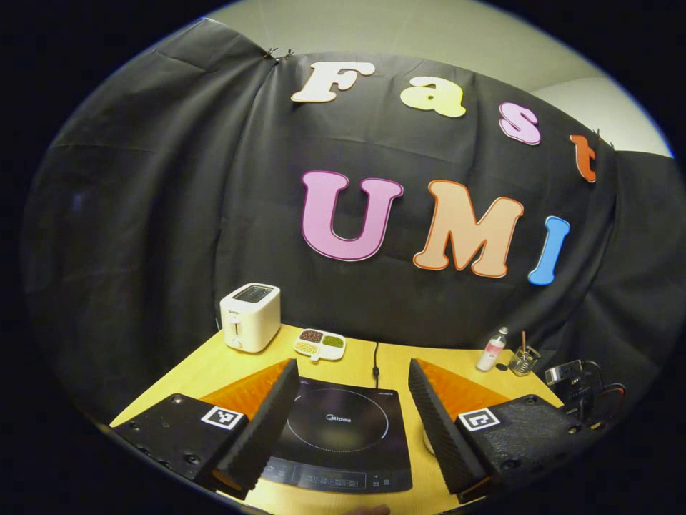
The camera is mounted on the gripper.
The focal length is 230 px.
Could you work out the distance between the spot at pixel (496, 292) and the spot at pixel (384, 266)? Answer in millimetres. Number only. 419
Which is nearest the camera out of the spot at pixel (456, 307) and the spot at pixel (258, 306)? spot at pixel (258, 306)
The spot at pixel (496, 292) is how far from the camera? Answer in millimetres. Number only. 659
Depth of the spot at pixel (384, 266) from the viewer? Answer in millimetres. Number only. 690
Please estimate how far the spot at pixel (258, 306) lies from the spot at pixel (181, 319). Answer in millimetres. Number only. 382
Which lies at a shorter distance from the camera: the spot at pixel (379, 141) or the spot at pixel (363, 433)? spot at pixel (363, 433)
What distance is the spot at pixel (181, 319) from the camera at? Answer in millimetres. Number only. 638
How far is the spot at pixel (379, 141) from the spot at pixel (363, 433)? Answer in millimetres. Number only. 842
